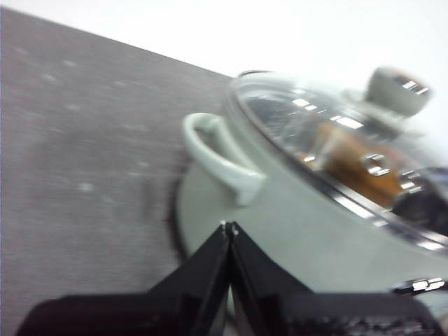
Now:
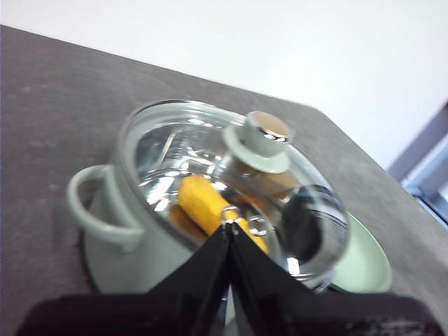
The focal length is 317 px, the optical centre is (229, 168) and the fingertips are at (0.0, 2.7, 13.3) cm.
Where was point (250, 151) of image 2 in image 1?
[381, 108]
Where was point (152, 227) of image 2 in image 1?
[279, 169]
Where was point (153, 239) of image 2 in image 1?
[278, 187]
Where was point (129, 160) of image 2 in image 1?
[246, 106]
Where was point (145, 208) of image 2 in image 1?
[272, 144]
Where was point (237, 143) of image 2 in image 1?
[364, 101]
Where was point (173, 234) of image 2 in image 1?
[305, 176]
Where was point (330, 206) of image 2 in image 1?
out of view
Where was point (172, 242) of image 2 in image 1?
[304, 187]
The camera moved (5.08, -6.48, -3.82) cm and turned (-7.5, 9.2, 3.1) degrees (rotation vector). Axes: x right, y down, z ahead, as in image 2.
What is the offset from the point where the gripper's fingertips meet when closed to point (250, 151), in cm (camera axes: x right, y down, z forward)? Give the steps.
In image 1: (381, 108)
Lens distortion: small
With the camera's turn undone = (381, 108) rotated by (7.5, -9.2, -3.1) degrees = (322, 62)
Disparity in y = 62 - 151 = -89 px
Pixels from centre = 62 - 168 = -106 px
Depth = (focal length × move down - pixels from centre × move ahead) / disparity = (317 × (-6.48) - (-106) × (-3.82)) / (-89) = (-2054.16 - 404.92) / (-89) = -2459.08 / (-89) = 27.6 cm
Right of the camera = (x - centre x) × depth / focal length = (250 - 229) × 27.6 / 317 = 1.8 cm
Down from the camera = (y - centre y) × depth / focal length = (151 - 168) × 27.6 / 317 = -1.5 cm
Offset = (right, down, depth) - fingertips = (1.8, -1.5, 27.6) - (0.0, 2.7, 13.3) = (1.8, -4.2, 14.3) cm
Between the fingers? no
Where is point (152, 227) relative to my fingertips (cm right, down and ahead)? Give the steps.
In image 1: (279, 169)
Lens distortion: small
With the camera's turn undone = (279, 169) rotated by (7.5, -9.2, -3.1) degrees = (227, 126)
Disparity in y = 126 - 227 = -101 px
Pixels from centre = 126 - 168 = -42 px
Depth = (focal length × move down - pixels from centre × move ahead) / disparity = (317 × (-6.48) - (-42) × (-3.82)) / (-101) = (-2054.16 - 160.44) / (-101) = -2214.6 / (-101) = 21.9 cm
Right of the camera = (x - centre x) × depth / focal length = (152 - 229) × 21.9 / 317 = -5.3 cm
Down from the camera = (y - centre y) × depth / focal length = (227 - 168) × 21.9 / 317 = 4.1 cm
Offset = (right, down, depth) - fingertips = (-5.3, 4.1, 21.9) - (0.0, 2.7, 13.3) = (-5.3, 1.4, 8.6) cm
Between the fingers? no
